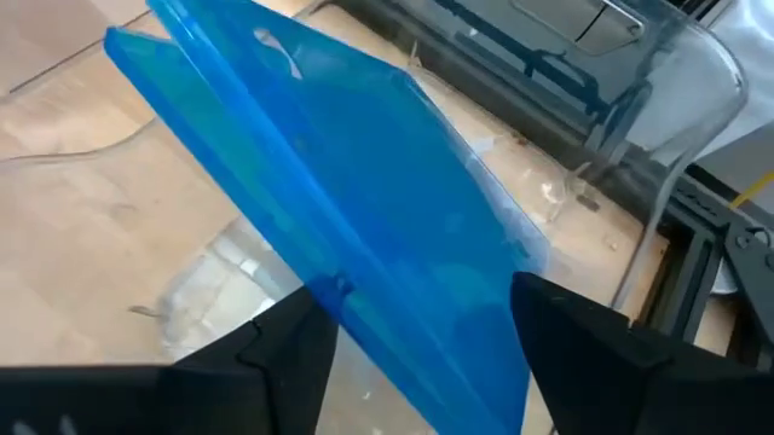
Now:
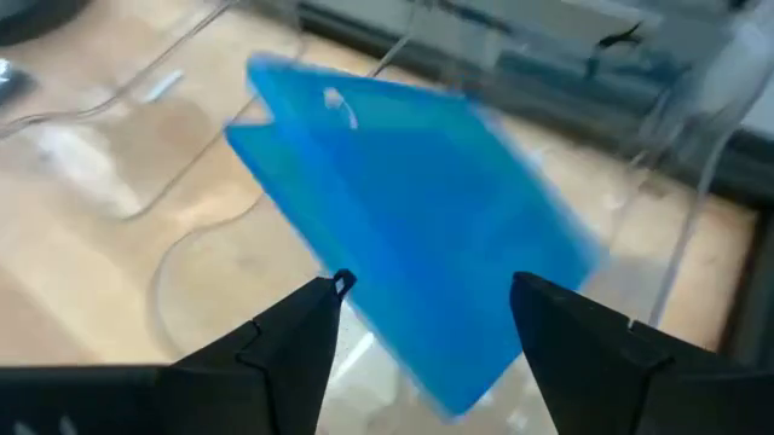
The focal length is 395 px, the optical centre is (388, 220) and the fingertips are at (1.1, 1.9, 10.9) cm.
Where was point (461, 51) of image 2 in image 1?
[422, 13]
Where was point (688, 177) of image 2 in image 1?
[621, 197]
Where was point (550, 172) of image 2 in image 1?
[493, 166]
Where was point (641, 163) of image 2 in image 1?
[584, 175]
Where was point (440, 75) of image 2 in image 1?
[398, 33]
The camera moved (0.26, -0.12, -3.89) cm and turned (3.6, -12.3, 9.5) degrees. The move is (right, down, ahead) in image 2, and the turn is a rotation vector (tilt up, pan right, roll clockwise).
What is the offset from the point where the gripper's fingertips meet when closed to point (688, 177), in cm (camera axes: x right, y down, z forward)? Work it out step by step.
In image 1: (621, 197)
Lens distortion: small
Corrected for the turn = (621, 197) rotated by (-3.6, 12.3, -9.5) degrees = (745, 168)
Shift in x = 745 - 688 = 57 px
Pixels from centre = 745 - 388 = 357 px
Depth = (focal length · move right - pixels from centre · move ahead) / shift = (395 · 0.26 - 357 · (-3.89)) / 57 = (102.7 - (-1388.73)) / 57 = 1491.43 / 57 = 26.2 cm
Right of the camera ≈ 20.2 cm
Down from the camera ≈ -2.9 cm
Offset = (right, down, depth) - fingertips = (20.2, -2.9, 26.2) - (1.1, 1.9, 10.9) = (19.1, -4.8, 15.3) cm
If I closed now, would that point be between the fingertips? no
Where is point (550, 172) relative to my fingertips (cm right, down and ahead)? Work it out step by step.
In image 1: (493, 166)
Lens distortion: small
Corrected for the turn = (493, 166) rotated by (-3.6, 12.3, -9.5) degrees = (580, 163)
Shift in x = 580 - 550 = 30 px
Pixels from centre = 580 - 388 = 192 px
Depth = (focal length · move right - pixels from centre · move ahead) / shift = (395 · 0.26 - 192 · (-3.89)) / 30 = (102.7 - (-746.88)) / 30 = 849.58 / 30 = 28.3 cm
Right of the camera = (x - centre x) · depth / focal length = (550 - 388) · 28.3 / 395 = 11.6 cm
Down from the camera = (y - centre y) · depth / focal length = (172 - 220) · 28.3 / 395 = -3.4 cm
Offset = (right, down, depth) - fingertips = (11.6, -3.4, 28.3) - (1.1, 1.9, 10.9) = (10.5, -5.3, 17.4) cm
If I closed now, would that point be between the fingertips? no
